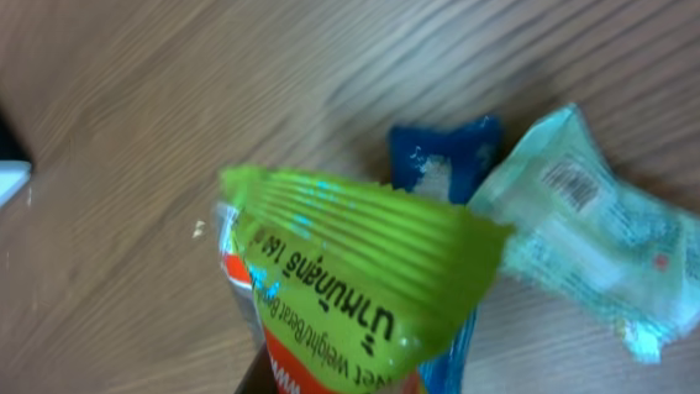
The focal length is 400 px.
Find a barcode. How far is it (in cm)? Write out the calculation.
Location: (568, 179)
Endpoints: (554, 166), (590, 201)
Apparent size = √((590 - 554)² + (201 - 166)²) = 50 px
Actual size ≈ 2.4 cm
Distance from the camera = focal length × actual size / apparent size = 400 × 2.4 / 50 = 19.2 cm
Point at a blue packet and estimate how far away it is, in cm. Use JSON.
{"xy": [442, 158], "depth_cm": 21.2}
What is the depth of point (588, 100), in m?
0.200
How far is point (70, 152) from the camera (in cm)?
34.4
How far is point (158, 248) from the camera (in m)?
0.337
